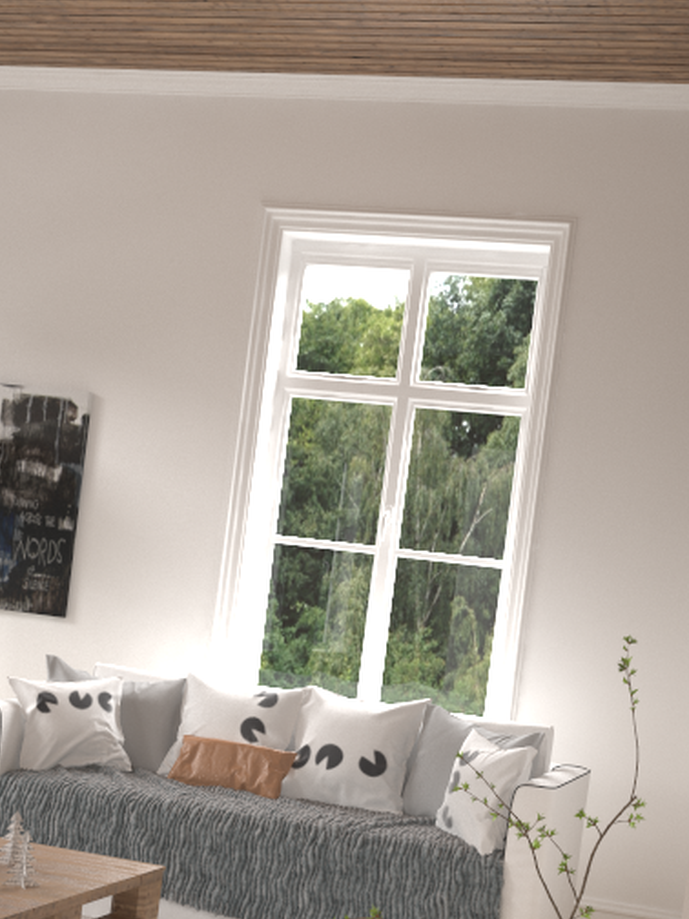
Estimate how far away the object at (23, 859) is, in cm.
404.3
